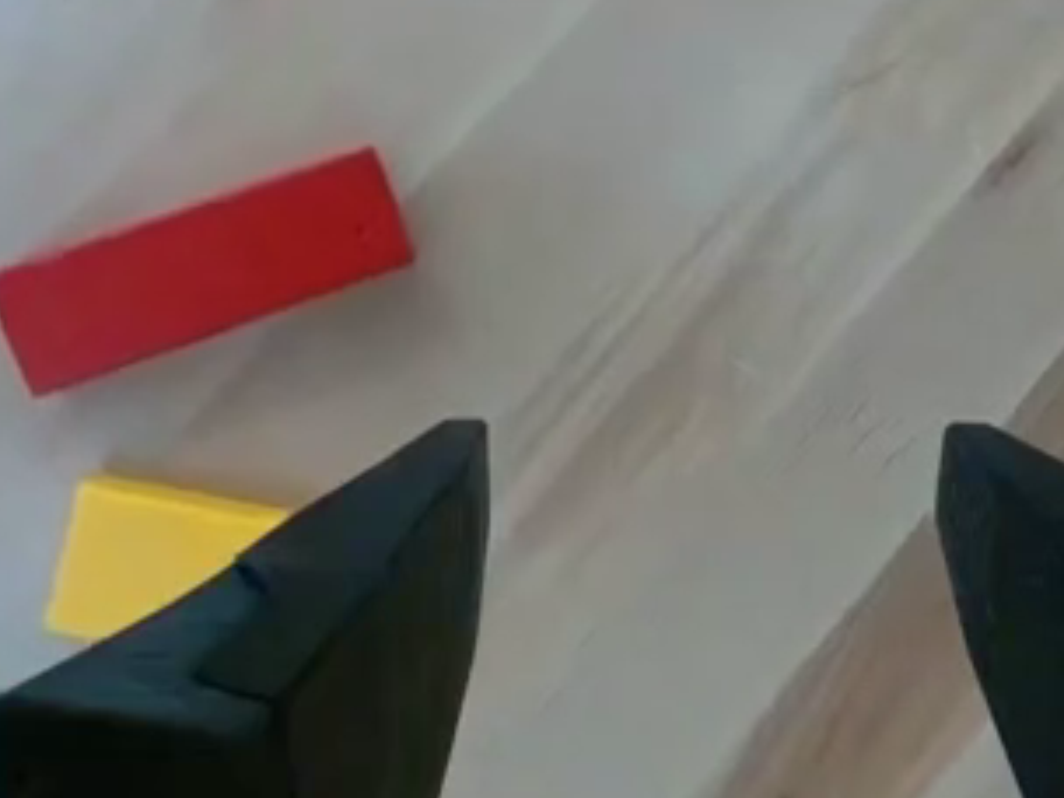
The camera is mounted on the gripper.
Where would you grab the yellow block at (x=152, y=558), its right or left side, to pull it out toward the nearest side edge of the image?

Left

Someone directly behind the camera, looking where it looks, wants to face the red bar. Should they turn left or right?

Left

